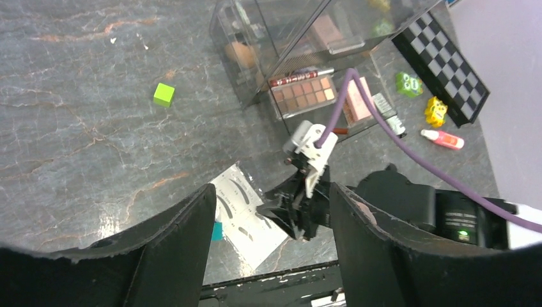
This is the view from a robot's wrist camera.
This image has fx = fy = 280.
Does the brown eyeshadow palette span less than 10cm in width?
Yep
So in this shot, is the green cube near x=164, y=92 right or left of the brown eyeshadow palette?
Left
